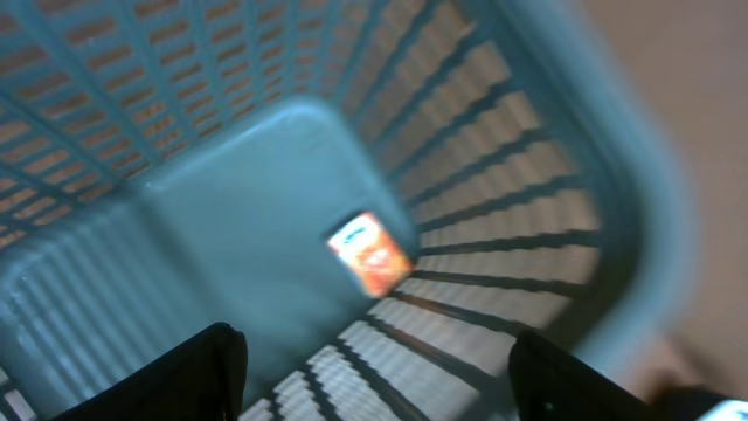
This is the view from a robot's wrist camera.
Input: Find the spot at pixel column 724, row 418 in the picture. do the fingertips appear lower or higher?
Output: higher
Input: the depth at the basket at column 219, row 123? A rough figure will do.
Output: 14 inches
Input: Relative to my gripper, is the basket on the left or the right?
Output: left
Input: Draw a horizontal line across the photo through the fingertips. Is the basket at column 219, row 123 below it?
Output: no
